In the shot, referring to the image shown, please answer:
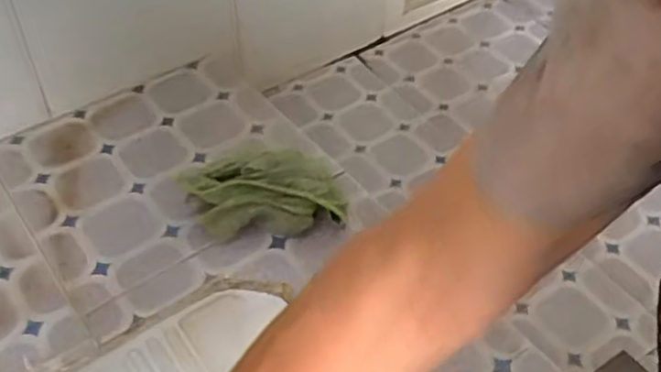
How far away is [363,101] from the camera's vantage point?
1.004 meters

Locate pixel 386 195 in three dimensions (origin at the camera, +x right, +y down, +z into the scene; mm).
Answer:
(70, 12, 875)

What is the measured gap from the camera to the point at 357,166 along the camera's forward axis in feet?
2.976

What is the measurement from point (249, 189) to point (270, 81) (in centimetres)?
39.1

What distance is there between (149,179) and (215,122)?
12.4 centimetres

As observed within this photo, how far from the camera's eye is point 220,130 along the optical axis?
823 millimetres

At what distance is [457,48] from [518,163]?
87.5 centimetres

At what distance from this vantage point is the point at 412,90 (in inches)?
40.15

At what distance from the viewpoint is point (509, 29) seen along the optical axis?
1.139 m

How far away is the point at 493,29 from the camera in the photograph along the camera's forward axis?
114.0cm

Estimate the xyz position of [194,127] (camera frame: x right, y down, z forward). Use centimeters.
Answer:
(-15.9, -6.8, 81.8)

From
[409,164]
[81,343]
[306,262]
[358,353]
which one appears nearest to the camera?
[358,353]

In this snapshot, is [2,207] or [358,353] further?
[2,207]

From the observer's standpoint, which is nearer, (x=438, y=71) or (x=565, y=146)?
(x=565, y=146)

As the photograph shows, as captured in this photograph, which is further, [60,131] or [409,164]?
[409,164]

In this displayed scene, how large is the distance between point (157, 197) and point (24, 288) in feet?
0.504

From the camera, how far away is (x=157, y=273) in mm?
663

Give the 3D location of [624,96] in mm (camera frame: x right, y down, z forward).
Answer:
(97, -29, 229)

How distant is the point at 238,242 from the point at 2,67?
415 mm

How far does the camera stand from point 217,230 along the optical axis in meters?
0.677

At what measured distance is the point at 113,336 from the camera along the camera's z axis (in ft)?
2.029

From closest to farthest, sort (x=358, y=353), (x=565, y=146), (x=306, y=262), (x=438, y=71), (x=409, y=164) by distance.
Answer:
(x=565, y=146), (x=358, y=353), (x=306, y=262), (x=409, y=164), (x=438, y=71)

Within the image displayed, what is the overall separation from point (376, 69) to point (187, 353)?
580mm
